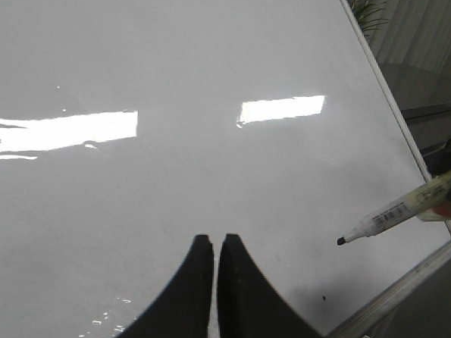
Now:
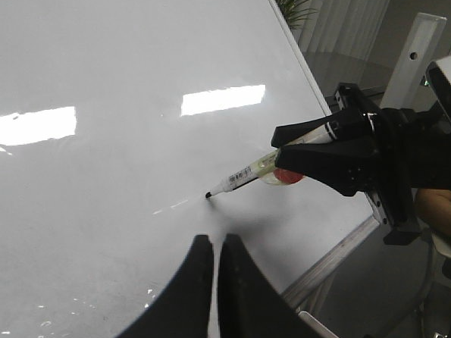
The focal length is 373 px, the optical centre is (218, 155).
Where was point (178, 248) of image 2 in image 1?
hidden
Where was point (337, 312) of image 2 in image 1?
out of view
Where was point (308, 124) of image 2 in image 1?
moved
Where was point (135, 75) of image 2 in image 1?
[211, 82]
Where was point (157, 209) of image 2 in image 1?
[228, 216]
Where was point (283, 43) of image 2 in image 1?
[358, 53]
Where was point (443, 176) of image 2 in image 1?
moved
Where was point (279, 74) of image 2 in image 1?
[353, 85]
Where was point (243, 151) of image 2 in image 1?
[314, 163]
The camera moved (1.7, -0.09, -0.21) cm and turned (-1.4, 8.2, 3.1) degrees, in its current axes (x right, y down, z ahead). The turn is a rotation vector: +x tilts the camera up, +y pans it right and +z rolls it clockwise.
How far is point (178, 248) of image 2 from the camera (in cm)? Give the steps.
Match in image 1: hidden, so can't triangulate
Depth by eye ≈ 30.6 cm
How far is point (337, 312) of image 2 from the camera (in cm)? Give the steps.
Match in image 1: out of view, so can't triangulate
Depth by eye ≈ 152.6 cm
